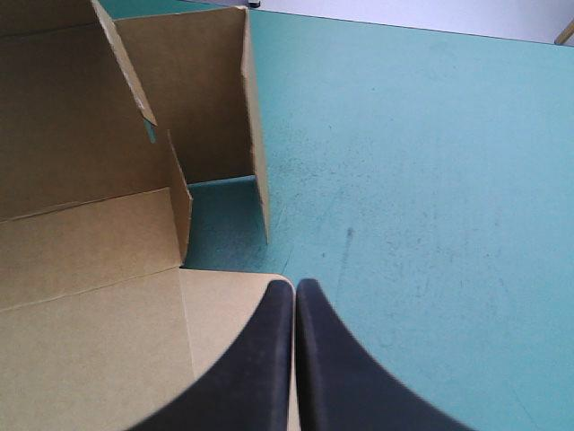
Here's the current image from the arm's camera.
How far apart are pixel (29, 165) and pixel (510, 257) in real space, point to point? About 44.8 centimeters
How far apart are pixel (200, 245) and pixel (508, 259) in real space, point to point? About 29.9 centimeters
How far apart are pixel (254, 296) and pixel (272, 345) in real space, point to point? About 31.9 centimeters
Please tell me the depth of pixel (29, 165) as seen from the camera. About 38.2 centimeters
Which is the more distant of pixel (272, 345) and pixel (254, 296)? Pixel (254, 296)
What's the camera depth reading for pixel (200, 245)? About 43.2 centimeters
